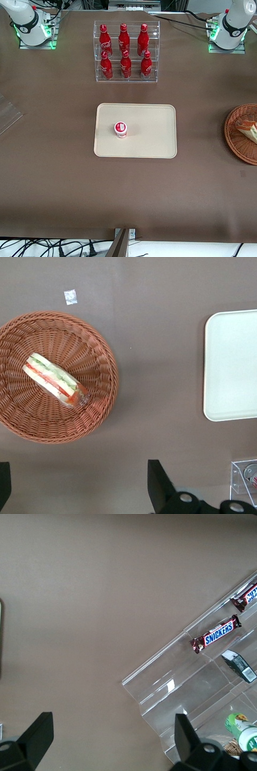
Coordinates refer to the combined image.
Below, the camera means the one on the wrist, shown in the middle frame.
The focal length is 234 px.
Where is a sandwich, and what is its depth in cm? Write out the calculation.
Location: (56, 379)
Edges: (48, 391), (64, 370)
Span in pixels = √((64 − 48)² + (391 − 370)²) = 26 px
Physical span ≈ 5.2 cm
Depth = focal length × physical span / span in pixels = 234 × 5.2 / 26 = 46.8 cm
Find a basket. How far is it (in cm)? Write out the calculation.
Location: (9, 405)
Edges: (49, 311), (49, 443)
Span in pixels = 443 − 311 = 132 px
Physical span ≈ 28.9 cm
Depth = focal length × physical span / span in pixels = 234 × 28.9 / 132 = 51.2 cm
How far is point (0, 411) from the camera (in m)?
0.519
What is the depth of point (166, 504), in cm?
10.1
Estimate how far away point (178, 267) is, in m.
0.508
